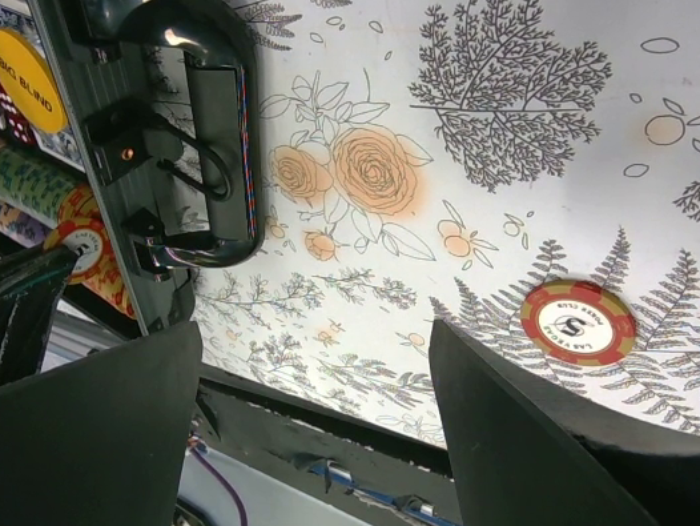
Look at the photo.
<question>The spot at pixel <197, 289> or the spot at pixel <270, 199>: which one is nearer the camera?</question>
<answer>spot at pixel <270, 199></answer>
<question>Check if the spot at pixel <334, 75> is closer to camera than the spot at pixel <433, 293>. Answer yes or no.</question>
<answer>yes</answer>
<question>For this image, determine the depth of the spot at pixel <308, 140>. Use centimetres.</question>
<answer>21.6</answer>
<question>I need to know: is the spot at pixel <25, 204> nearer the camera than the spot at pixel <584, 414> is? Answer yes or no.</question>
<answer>no</answer>
